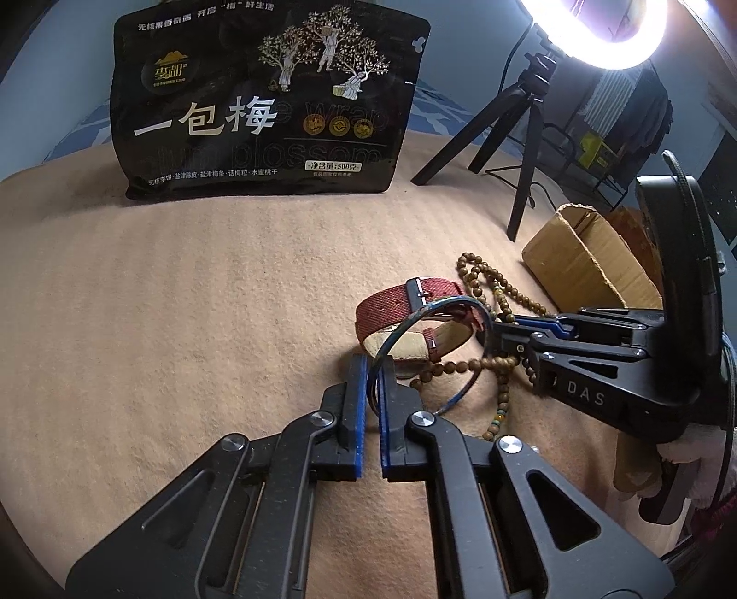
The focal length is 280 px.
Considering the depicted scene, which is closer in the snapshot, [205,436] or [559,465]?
[205,436]

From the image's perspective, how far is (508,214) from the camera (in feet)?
1.013

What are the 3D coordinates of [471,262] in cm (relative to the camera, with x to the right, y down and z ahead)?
(8.4, -2.3, 22.3)

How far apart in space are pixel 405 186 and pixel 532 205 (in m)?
0.215

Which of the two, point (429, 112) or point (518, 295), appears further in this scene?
point (429, 112)

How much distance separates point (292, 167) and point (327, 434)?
0.641 feet

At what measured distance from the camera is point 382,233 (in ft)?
0.705

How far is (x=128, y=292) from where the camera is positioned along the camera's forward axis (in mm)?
125

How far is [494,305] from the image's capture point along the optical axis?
0.202 m

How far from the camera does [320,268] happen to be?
0.586 ft

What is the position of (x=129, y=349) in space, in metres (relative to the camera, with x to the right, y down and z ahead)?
(-0.128, 0.032, 0.109)

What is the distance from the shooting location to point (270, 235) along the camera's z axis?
0.183 m

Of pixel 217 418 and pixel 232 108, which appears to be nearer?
pixel 217 418

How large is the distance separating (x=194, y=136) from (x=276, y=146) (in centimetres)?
6.7

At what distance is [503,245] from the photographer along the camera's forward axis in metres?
0.260

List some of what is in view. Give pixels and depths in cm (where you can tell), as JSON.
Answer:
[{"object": "red woven watch strap", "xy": [391, 309], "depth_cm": 11.8}, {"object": "thin blue bangle", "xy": [424, 309]}, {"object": "ring light", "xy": [607, 32]}, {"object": "black tripod", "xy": [529, 144], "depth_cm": 22.7}, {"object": "black snack bag", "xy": [257, 101], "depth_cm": 16.2}, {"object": "beige blanket", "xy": [184, 300], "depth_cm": 13.7}]

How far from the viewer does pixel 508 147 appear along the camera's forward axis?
57.2 centimetres

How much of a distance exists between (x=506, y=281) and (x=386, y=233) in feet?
0.348
